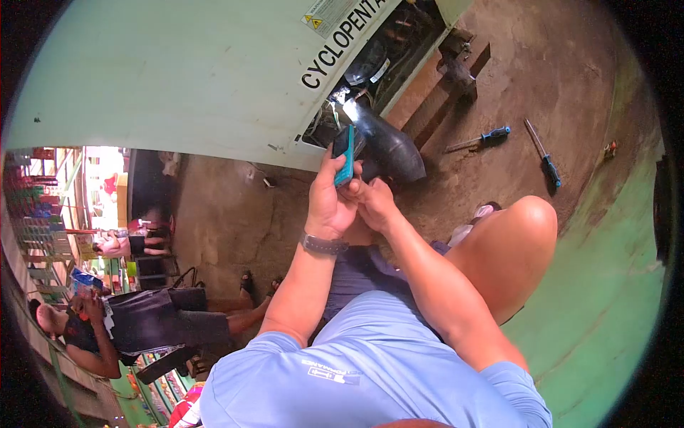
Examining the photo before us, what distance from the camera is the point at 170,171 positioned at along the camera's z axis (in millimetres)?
2622

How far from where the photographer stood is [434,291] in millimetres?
309

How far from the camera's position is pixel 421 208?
0.769m

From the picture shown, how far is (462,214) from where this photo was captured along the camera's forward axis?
671 millimetres

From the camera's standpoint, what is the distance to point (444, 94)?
1.315 feet

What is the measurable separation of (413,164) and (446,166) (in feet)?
1.306

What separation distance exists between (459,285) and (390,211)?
7.19 inches

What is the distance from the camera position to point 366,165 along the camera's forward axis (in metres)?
0.444

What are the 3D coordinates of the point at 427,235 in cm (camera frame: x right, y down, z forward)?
(33.5, 8.8, 75.0)

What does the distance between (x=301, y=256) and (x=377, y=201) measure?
0.171 meters

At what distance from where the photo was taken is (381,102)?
473mm

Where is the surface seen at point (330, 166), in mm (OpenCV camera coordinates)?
(-9, -67, 328)

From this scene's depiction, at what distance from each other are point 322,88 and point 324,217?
20.7cm

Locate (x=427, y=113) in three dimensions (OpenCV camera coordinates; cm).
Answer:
(20.5, -21.8, 42.5)

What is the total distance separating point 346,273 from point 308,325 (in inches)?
8.42

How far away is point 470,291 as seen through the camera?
281 millimetres

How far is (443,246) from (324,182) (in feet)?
1.346

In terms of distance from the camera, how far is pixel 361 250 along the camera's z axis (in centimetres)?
59.3
